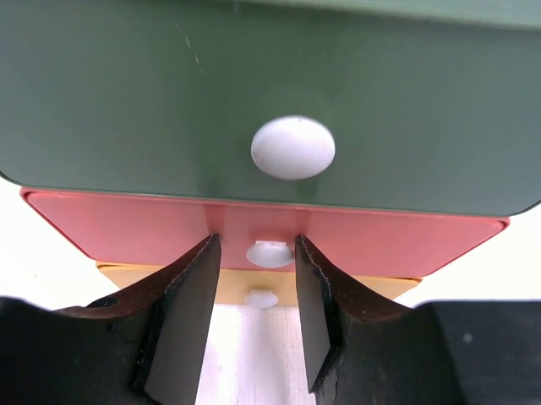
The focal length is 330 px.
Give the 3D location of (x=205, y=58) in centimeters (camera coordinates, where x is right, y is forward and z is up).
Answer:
(-1.4, 7.2, 3.2)

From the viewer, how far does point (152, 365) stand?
0.216ft

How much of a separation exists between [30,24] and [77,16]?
1.1 centimetres

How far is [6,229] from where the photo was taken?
258 mm

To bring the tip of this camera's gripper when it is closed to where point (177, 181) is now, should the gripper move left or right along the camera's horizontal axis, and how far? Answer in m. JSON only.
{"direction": "left", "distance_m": 0.024}

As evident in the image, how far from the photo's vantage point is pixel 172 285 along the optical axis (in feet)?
0.288

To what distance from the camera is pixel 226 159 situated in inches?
3.90

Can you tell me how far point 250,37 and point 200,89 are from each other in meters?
0.018

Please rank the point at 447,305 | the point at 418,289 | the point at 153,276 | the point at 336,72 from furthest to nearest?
the point at 418,289
the point at 153,276
the point at 336,72
the point at 447,305

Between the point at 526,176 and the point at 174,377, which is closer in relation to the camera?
the point at 174,377

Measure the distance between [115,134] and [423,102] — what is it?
0.081 metres

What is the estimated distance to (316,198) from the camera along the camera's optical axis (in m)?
0.116

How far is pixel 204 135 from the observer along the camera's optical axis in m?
0.091

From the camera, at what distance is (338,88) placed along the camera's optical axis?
0.077m

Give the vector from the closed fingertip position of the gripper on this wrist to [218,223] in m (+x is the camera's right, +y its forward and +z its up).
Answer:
(-0.015, -0.017, 0.010)

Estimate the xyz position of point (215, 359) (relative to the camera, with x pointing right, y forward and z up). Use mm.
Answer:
(-37, 224, -103)

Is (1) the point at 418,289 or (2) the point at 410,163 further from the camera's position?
(1) the point at 418,289

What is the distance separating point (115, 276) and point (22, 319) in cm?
15.8

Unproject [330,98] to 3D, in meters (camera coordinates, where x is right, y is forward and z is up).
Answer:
(0.014, 0.080, 0.026)

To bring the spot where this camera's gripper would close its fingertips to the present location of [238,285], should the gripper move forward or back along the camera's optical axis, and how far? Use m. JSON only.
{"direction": "forward", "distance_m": 0.047}

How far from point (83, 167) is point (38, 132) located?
0.051 feet

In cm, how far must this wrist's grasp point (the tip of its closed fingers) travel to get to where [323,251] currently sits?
3.1

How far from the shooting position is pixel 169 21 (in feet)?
0.213

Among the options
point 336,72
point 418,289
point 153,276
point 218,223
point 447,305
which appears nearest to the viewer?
point 447,305

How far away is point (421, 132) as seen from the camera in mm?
89

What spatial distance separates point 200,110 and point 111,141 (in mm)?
30

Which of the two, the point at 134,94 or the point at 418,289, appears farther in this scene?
the point at 418,289
